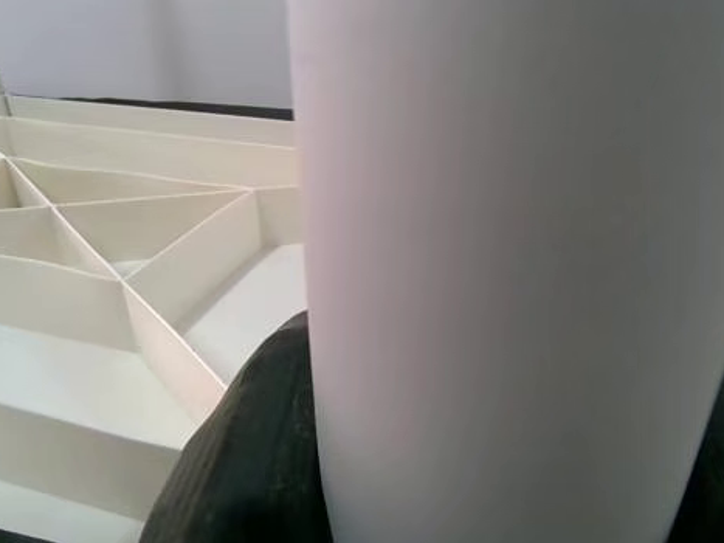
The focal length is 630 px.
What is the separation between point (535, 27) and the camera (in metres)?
0.04

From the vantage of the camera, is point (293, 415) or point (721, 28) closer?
point (721, 28)

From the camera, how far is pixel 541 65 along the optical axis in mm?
45

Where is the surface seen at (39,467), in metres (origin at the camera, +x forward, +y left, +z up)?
(0.209, 0.102, -0.062)

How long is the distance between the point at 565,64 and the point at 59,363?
0.894 feet

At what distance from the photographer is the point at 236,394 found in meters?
0.07

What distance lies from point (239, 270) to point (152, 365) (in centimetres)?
8.2

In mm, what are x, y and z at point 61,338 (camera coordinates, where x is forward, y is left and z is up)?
(289, 132, -29)

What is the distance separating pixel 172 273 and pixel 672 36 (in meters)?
0.27

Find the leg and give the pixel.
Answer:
(538, 207)

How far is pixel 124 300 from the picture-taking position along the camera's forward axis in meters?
0.28

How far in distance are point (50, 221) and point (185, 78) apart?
32.6 centimetres

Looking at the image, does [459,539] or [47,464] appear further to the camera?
[47,464]

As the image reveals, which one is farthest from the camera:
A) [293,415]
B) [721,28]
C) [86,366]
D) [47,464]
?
[86,366]

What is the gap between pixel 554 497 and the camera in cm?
5.2

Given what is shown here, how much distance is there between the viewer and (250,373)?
0.228 feet

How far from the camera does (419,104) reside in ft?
0.16

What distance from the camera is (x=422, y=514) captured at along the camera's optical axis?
0.178ft
